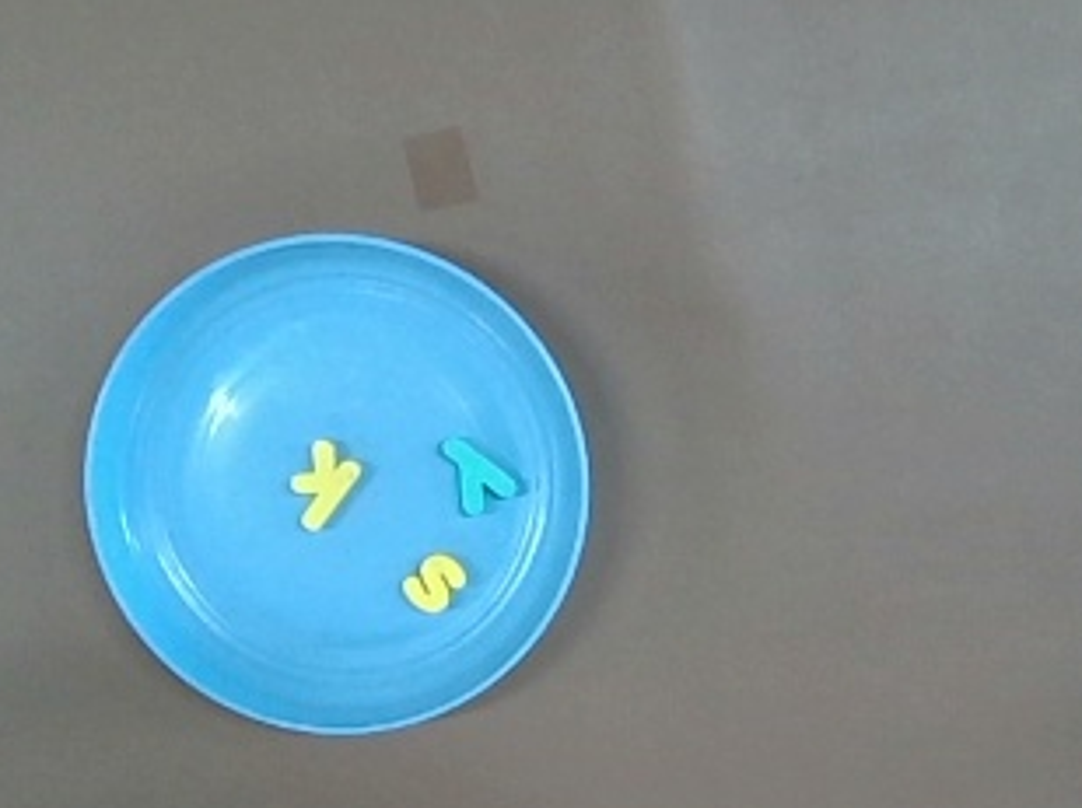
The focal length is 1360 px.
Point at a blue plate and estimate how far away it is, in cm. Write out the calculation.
Pixel: (344, 341)
Edge pixels: (85, 484), (586, 484)
Size in the image = 586 - 85 = 501 px
Real size ≈ 19.6 cm
Distance from the camera = focal length · real size / size in the image = 1360 · 19.6 / 501 = 53.2 cm
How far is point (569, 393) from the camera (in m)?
0.56
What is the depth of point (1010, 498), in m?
0.56
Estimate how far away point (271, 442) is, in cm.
54.7
